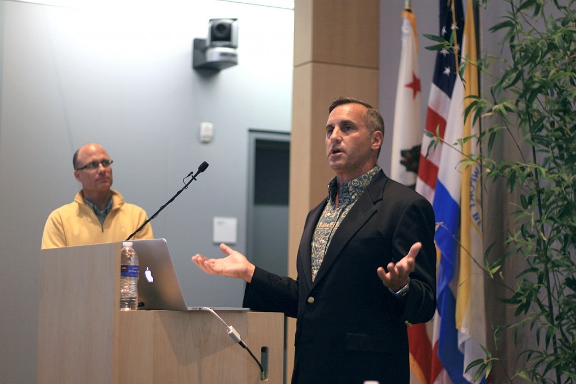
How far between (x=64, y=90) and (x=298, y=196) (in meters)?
2.33

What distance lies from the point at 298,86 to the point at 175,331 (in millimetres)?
2394

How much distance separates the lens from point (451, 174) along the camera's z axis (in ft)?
11.0

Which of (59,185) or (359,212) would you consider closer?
(359,212)

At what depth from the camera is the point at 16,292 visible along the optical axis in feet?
17.4

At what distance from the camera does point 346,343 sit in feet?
7.26

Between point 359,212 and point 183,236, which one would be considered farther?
point 183,236

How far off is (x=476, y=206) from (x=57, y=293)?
1.77 m

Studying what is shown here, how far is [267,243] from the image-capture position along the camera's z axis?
21.1ft

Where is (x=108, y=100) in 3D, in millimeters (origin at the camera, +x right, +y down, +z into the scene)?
(-1364, -696, 5738)

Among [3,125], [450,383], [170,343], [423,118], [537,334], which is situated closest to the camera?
[170,343]

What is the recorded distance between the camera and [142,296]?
2.36 metres

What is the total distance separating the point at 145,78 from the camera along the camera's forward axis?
5.86 meters

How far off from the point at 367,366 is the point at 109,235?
2368mm

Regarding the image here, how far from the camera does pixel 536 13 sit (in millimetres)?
2625

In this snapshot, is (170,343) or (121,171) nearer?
(170,343)

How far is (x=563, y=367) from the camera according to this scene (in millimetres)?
2580

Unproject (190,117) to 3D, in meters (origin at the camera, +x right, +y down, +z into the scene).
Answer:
(-0.77, -0.59, 5.99)

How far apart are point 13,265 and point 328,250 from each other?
3630 millimetres

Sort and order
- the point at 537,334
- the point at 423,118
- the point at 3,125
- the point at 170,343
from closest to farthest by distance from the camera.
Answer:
the point at 170,343
the point at 537,334
the point at 423,118
the point at 3,125

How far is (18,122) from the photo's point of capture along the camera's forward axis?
543 cm

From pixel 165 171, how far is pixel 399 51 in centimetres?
231

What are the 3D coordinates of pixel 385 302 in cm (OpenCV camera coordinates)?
(29, 33, 225)
